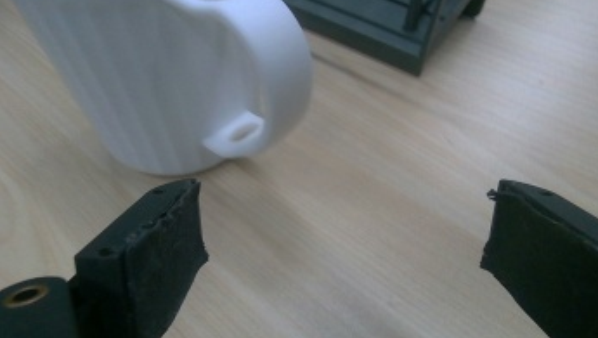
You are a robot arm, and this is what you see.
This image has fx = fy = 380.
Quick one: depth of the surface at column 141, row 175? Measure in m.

0.184 meters

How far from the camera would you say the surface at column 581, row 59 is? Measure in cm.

24.5 centimeters

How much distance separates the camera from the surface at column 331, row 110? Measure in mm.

213 millimeters

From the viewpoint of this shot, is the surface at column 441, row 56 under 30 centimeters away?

yes

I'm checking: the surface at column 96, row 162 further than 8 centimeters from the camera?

yes

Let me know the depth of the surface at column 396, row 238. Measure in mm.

160 millimeters

